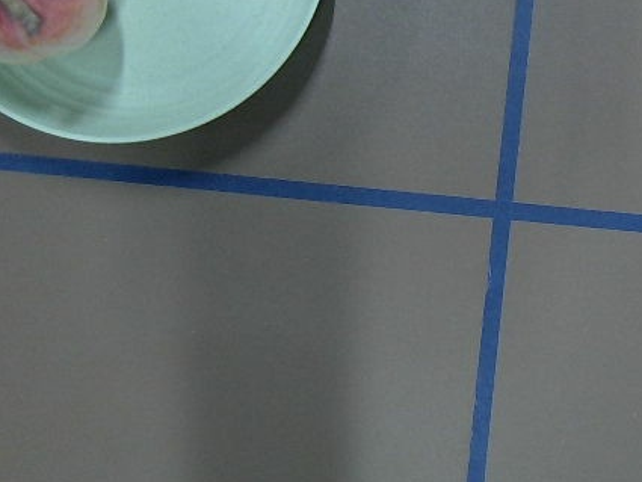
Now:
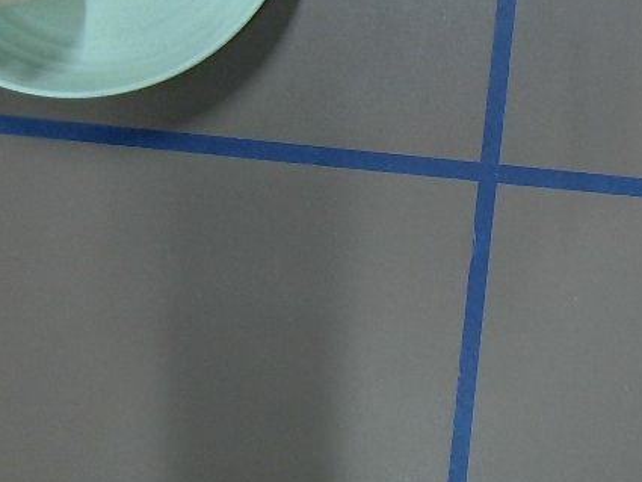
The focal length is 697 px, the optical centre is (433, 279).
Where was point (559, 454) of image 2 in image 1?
[571, 477]
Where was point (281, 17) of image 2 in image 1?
[307, 64]
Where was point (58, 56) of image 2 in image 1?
[96, 102]
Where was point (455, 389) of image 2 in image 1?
[471, 415]
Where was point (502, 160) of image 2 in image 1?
[515, 198]
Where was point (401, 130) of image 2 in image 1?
[419, 170]
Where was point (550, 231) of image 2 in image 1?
[561, 266]
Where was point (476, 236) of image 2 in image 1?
[491, 270]
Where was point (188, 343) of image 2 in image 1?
[217, 372]
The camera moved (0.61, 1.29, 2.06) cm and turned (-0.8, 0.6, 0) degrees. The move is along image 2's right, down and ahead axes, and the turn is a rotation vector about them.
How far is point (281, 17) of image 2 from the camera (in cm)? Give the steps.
Match in image 1: (307, 64)
Lens distortion: small
Without the rotation = (307, 64) rotated by (0.8, -0.6, 0) degrees = (299, 53)
Shift in y = 53 − 17 = 36 px
Pixels from centre = 53 − 279 = -226 px
Depth = (focal length × move down − pixels from centre × move ahead) / shift = (697 × 1.29 − (-226) × 2.06) / 36 = (899.13 − (-465.56)) / 36 = 1364.69 / 36 = 37.9 cm
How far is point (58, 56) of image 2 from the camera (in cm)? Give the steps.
Match in image 1: (96, 102)
Lens distortion: small
Without the rotation = (96, 102) rotated by (0.8, -0.6, 0) degrees = (86, 91)
Shift in y = 91 − 56 = 35 px
Pixels from centre = 91 − 279 = -188 px
Depth = (focal length × move down − pixels from centre × move ahead) / shift = (697 × 1.29 − (-188) × 2.06) / 35 = (899.13 − (-387.28)) / 35 = 1286.41 / 35 = 36.8 cm
